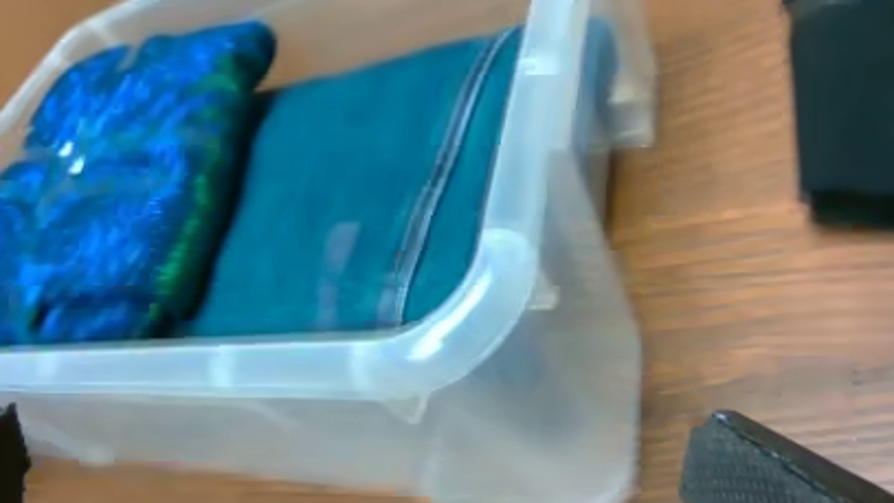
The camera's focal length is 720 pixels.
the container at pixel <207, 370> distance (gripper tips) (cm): 10
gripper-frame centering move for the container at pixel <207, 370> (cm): left by 4 and down by 5
